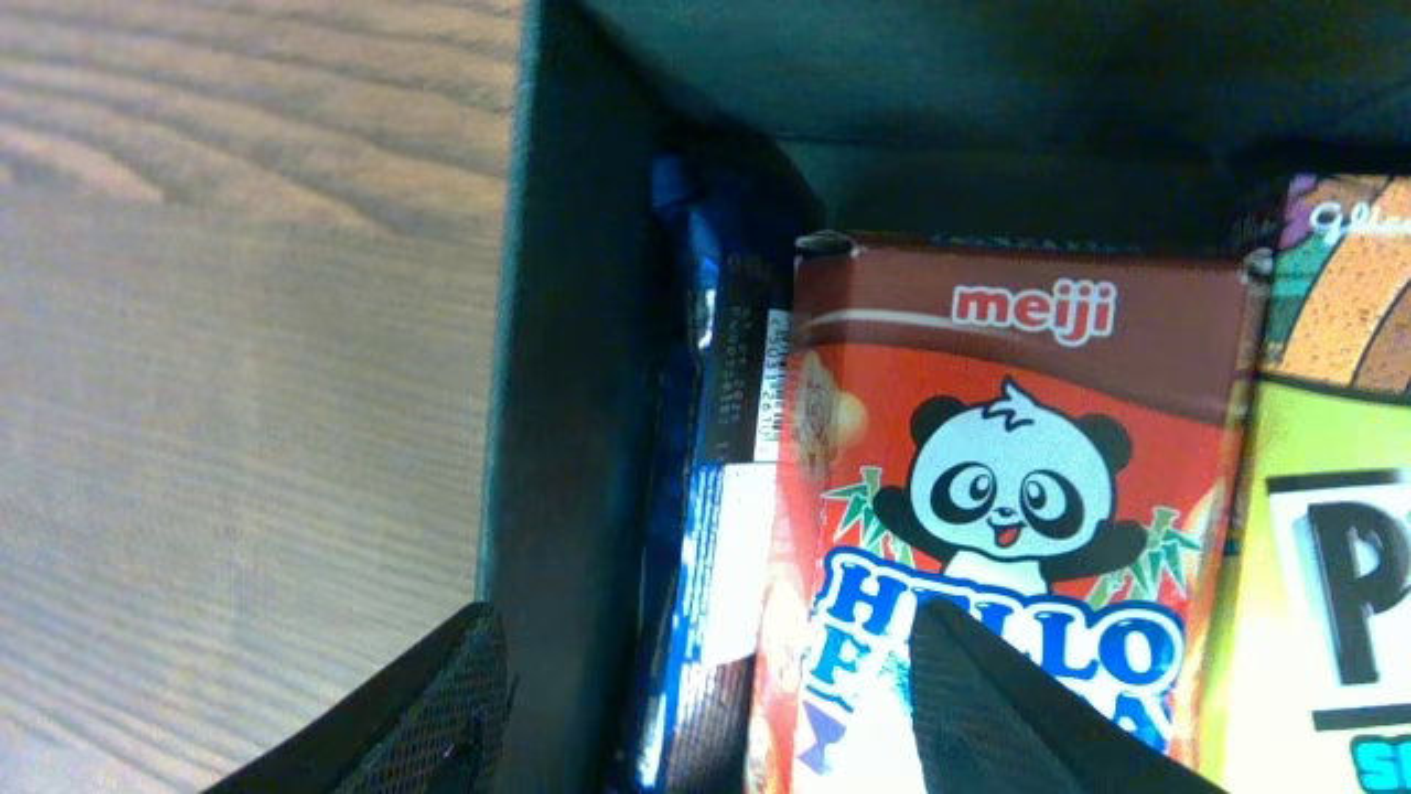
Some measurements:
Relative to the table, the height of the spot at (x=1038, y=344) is 46 millimetres.
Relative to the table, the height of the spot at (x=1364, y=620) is 36 millimetres.
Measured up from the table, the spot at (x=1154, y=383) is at 46 millimetres.
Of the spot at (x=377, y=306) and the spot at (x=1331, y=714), the spot at (x=377, y=306) is lower.
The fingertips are 76 millimetres off the table.
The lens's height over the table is 165 millimetres.
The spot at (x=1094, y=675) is 47 millimetres above the table.
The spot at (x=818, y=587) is 45 millimetres above the table.
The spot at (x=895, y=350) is 45 millimetres above the table.
